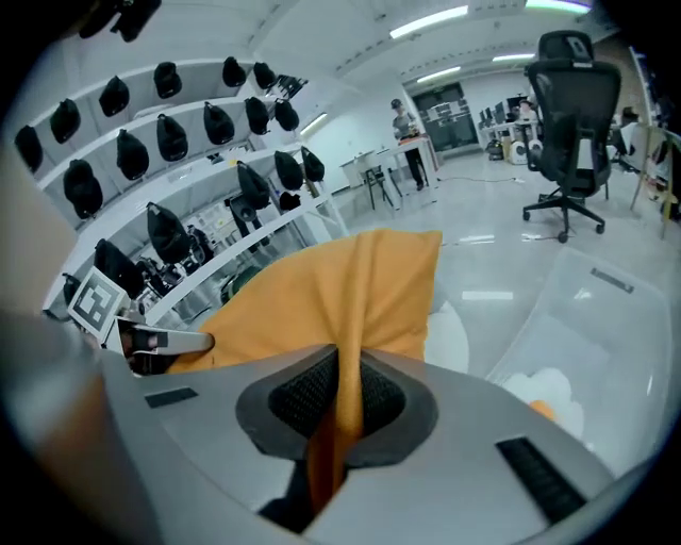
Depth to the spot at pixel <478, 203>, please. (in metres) About 1.274 metres from the camera.
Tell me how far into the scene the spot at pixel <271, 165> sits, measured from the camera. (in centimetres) Maybe 106.1 centimetres.
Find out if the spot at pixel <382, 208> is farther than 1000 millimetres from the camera yes
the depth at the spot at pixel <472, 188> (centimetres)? Its depth is about 162.2 centimetres.
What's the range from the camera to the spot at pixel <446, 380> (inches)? The spot at pixel <446, 380> sits about 2.5 inches away.
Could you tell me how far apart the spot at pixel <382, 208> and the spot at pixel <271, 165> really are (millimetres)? 1839 millimetres
